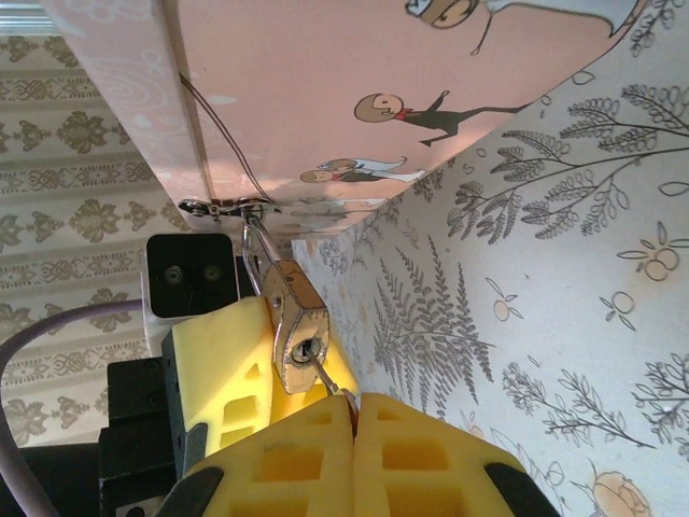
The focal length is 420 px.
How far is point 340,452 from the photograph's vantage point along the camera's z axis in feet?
0.22

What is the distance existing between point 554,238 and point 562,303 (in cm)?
1.9

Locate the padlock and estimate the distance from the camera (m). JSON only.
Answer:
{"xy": [298, 323], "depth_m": 0.108}

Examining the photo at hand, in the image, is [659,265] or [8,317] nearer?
[659,265]

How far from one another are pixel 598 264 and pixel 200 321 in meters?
0.12

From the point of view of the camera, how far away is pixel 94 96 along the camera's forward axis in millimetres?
665

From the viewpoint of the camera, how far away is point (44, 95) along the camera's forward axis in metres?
0.65

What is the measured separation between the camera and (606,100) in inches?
3.96

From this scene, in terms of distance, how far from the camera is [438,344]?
209mm

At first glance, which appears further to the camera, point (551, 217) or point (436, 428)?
point (551, 217)

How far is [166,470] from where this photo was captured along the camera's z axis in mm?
157

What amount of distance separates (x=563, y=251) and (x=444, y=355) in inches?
3.92

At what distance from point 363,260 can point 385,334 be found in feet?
0.19

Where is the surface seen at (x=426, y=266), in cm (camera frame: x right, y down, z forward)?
(3.9, 0.4, 20.9)

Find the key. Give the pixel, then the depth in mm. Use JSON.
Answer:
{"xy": [324, 377], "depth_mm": 122}

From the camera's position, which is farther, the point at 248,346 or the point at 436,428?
the point at 248,346

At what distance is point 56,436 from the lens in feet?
2.04

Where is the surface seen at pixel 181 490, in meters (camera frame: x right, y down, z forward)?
(-0.024, 0.033, 0.059)

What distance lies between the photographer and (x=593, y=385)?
117 mm
